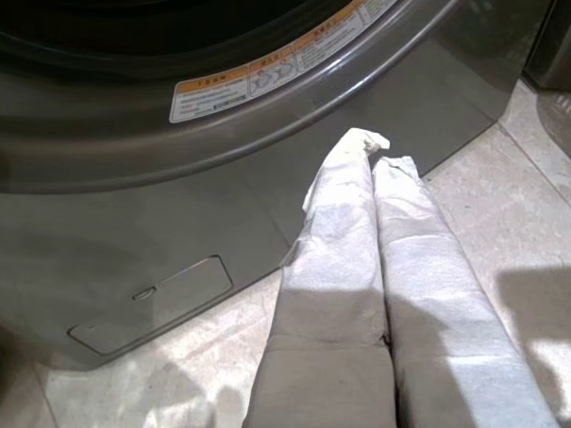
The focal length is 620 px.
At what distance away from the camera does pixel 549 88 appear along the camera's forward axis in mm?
820

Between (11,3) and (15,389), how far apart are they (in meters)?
0.49

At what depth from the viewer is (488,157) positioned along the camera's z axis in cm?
79.9

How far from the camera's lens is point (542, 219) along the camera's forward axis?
75.7 cm

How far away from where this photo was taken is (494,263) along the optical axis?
735 mm

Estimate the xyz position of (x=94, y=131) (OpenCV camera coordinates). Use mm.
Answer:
(-133, -58, 437)

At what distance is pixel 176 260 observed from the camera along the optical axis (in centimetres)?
59.3

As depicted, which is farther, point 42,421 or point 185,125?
point 42,421

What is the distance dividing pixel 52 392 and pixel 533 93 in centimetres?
72.1

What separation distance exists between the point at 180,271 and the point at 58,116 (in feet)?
0.79

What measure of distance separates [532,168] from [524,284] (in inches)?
6.37

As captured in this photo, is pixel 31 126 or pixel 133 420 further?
pixel 133 420

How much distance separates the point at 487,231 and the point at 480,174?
8.0 cm

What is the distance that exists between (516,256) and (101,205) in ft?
1.64

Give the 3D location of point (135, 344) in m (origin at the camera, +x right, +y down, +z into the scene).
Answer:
(-0.171, 0.147, 0.715)

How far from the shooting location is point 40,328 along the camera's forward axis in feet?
1.87

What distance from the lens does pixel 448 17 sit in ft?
1.73

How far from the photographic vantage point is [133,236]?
0.52 m

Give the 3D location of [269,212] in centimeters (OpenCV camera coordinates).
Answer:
(-1.7, -0.2, 61.3)

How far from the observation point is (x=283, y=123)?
1.679 feet

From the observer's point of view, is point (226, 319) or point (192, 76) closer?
point (192, 76)
